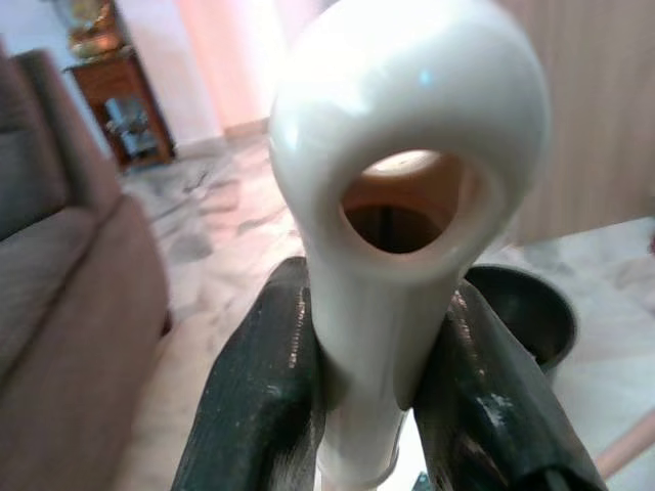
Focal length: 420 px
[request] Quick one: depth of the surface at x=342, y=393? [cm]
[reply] 7.2
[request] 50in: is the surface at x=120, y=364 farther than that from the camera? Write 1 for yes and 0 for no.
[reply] 0
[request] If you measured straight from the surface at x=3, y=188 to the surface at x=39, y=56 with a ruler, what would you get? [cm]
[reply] 29.2
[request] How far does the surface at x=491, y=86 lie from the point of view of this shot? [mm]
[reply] 57
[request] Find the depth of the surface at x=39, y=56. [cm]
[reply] 86.0
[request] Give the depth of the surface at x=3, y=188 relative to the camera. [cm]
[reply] 78.7
